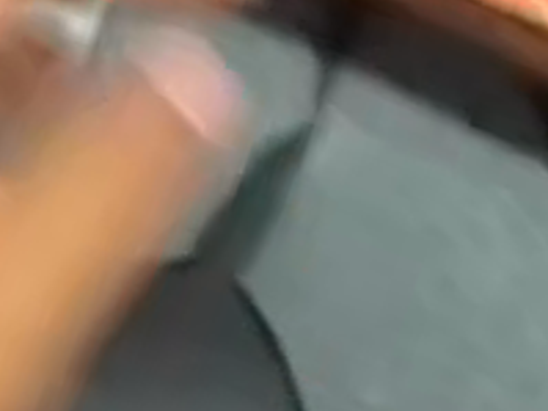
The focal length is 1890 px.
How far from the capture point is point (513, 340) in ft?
1.423

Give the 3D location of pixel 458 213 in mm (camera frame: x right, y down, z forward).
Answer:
(43, 2, 442)

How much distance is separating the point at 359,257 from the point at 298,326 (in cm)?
2.2

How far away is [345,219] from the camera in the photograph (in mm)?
437

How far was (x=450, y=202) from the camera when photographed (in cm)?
44.3

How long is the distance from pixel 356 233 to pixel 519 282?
39 millimetres

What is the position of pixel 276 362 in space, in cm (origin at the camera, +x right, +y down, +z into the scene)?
(0.1, 3.5, 42.5)

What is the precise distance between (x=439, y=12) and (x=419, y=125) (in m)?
0.054

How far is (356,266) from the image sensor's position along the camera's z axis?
1.422 ft

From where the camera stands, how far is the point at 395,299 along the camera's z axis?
433 millimetres

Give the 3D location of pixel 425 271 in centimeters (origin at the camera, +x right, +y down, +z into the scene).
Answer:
(3.5, 1.5, 43.6)

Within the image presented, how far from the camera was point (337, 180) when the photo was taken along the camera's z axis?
44.1 cm

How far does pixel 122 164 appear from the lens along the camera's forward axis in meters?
0.305

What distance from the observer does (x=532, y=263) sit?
441mm

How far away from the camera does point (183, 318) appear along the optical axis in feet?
1.411
